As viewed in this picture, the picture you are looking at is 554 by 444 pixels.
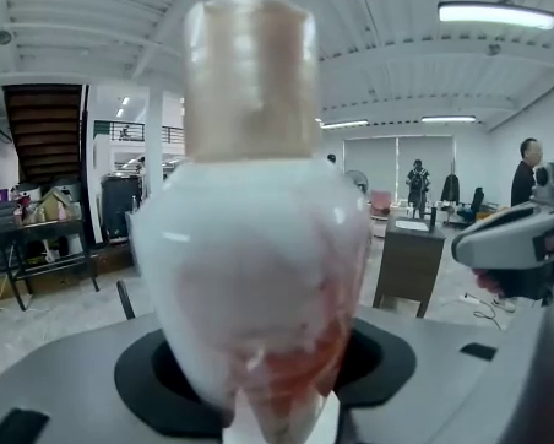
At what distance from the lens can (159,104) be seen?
7.187 ft

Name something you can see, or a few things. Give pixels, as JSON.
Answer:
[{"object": "bottle", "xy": [250, 237]}]

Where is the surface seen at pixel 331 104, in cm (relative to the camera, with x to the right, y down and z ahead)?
(128.8, -270.4, 376.2)

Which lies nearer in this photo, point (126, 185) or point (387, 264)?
point (387, 264)

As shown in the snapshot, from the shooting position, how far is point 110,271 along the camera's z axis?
1.969 meters

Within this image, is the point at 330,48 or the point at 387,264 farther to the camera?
the point at 330,48

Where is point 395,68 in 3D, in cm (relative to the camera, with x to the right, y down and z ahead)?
(183.6, -232.1, 203.6)

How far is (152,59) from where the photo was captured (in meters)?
1.655

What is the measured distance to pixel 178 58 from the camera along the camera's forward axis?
1782 mm

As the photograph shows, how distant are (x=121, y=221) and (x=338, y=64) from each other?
378.2 cm

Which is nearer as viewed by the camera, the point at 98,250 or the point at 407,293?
the point at 407,293

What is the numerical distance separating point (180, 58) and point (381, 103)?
399.4 centimetres

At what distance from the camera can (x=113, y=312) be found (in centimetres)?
131.8

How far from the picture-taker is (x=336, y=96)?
330.0 centimetres

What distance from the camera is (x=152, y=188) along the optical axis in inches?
92.31

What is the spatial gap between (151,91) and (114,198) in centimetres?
166.8

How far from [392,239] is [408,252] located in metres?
0.163

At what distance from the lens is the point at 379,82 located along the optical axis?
2551 millimetres
